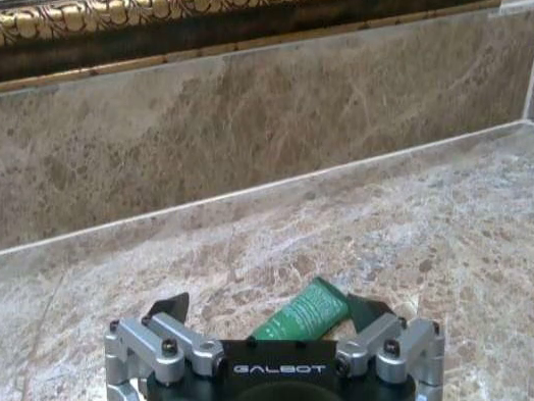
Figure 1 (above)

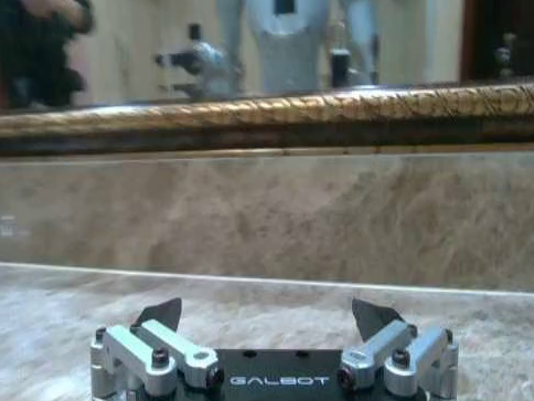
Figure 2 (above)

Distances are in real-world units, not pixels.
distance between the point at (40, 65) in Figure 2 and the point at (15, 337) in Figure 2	51.5 inches
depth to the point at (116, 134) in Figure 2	18.6 inches
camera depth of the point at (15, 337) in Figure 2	15.5 inches
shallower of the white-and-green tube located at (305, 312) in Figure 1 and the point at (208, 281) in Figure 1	the white-and-green tube located at (305, 312) in Figure 1
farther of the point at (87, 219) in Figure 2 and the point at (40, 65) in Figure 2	the point at (40, 65) in Figure 2
